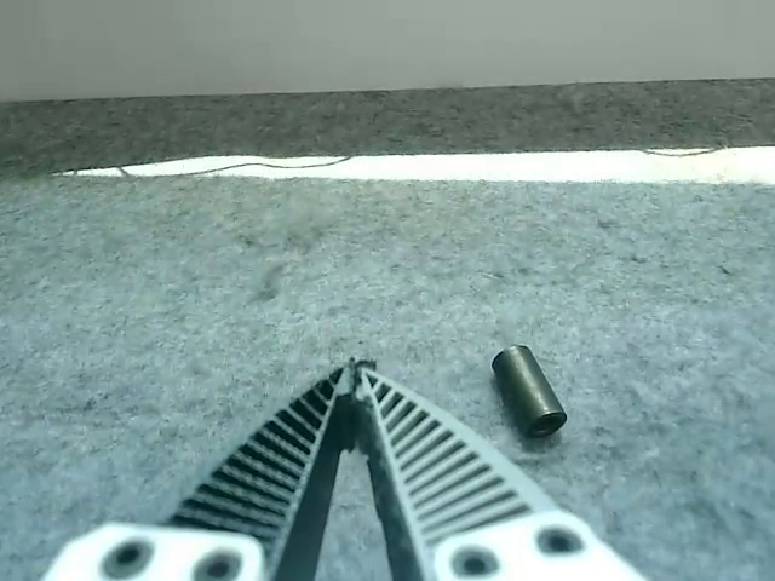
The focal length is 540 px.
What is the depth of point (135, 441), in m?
0.225
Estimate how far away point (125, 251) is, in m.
0.312
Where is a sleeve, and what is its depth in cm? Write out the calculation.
Location: (530, 390)
Edges: (502, 351), (549, 435)
Span in the image = sqrt((549 - 502)**2 + (435 - 351)**2) = 96 px
Real span ~ 3.8 cm
Depth = focal length * real span / span in the image = 540 * 3.8 / 96 = 21.4 cm
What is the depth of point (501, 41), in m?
0.414
